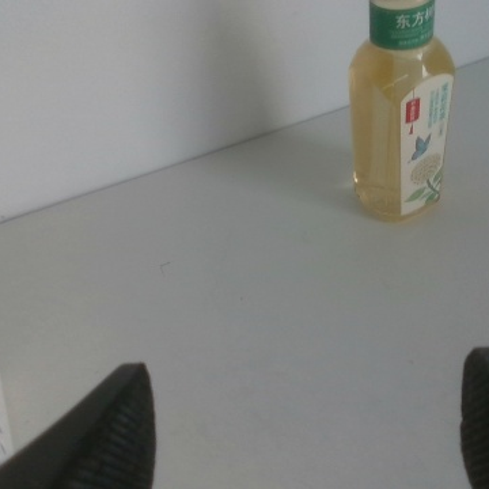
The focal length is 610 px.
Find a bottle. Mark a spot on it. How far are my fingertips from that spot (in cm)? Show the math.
Where the fingertips would meet: at (312, 405), depth ≈ 11.9 cm
Bottle: at (402, 68), depth ≈ 39.4 cm
Ahead = object depth - fingertip depth = 39.4 - 11.9 = 27.5 cm
Right of the fingertips ≈ 6.7 cm
Down from the fingertips ≈ -14.4 cm
Distance = sqrt(ahead^2 + right^2 + down^2) = sqrt(27.5^2 + 6.7^2 + (-14.4)^2) = 31.8 cm
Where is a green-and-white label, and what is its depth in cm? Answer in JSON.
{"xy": [425, 101], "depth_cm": 40.9}
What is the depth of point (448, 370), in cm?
40.6
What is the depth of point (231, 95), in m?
0.568
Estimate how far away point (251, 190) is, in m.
0.558
